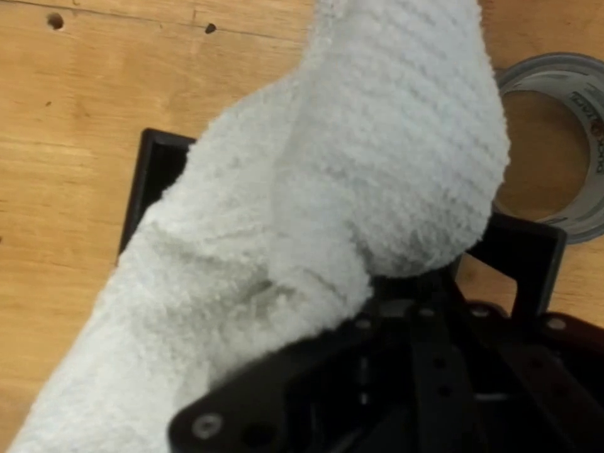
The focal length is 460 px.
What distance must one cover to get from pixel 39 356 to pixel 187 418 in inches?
10.14

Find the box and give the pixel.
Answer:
(533, 257)

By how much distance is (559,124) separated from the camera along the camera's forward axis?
0.832ft

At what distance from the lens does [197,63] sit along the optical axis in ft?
0.896

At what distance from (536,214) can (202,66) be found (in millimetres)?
213

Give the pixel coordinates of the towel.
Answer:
(329, 189)

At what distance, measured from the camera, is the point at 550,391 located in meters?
0.085

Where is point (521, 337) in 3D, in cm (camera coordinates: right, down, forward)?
(5.3, 2.7, 10.7)

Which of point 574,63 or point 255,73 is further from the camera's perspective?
point 255,73

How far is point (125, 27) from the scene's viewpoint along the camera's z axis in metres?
0.276

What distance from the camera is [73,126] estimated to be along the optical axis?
285mm

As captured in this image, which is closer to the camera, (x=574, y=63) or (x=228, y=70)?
(x=574, y=63)

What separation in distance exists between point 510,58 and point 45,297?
0.310 meters

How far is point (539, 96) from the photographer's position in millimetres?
253

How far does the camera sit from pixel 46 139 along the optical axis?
28.7 centimetres

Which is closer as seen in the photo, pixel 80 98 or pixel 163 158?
pixel 163 158

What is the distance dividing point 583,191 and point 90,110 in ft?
0.949

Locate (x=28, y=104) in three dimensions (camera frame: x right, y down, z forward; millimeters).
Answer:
(-159, -71, 286)

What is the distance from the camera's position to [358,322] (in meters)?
0.119
